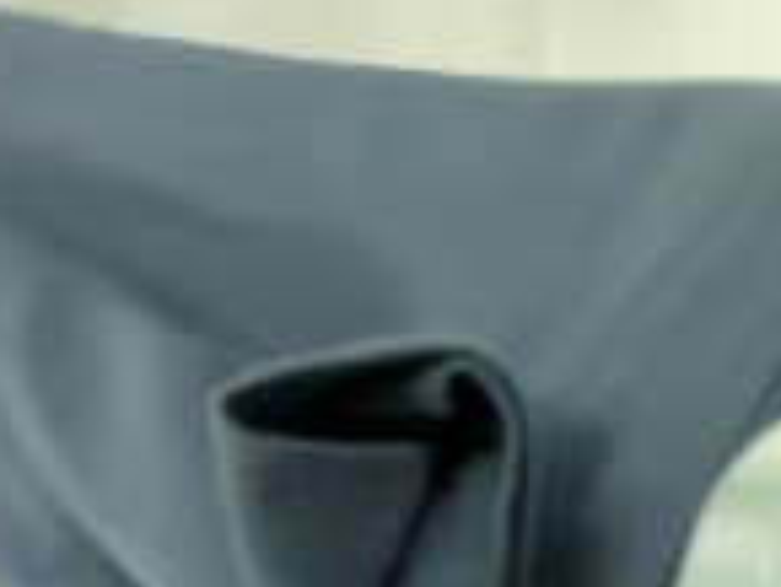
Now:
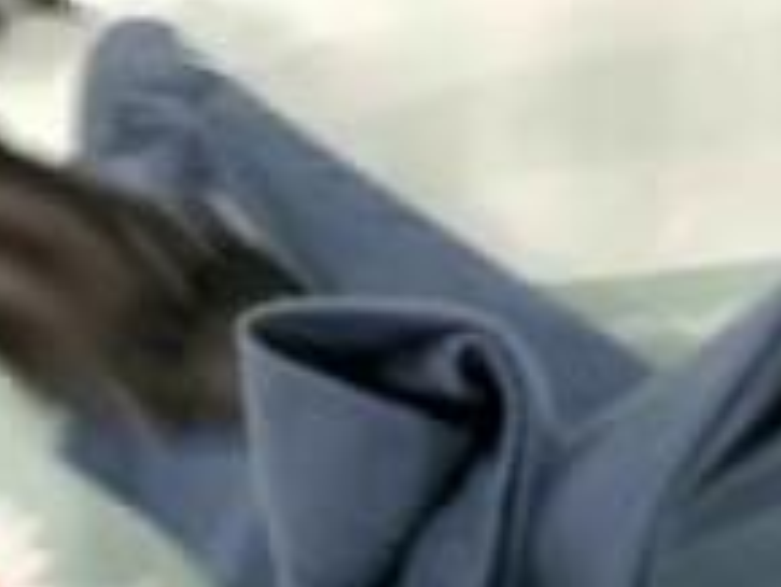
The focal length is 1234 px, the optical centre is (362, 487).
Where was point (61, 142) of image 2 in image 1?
out of view
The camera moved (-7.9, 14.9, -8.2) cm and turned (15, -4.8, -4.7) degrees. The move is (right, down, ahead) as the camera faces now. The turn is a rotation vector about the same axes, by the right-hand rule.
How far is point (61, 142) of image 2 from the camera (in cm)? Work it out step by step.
Match in image 1: out of view, so can't triangulate
Estimated depth ≈ 61.3 cm
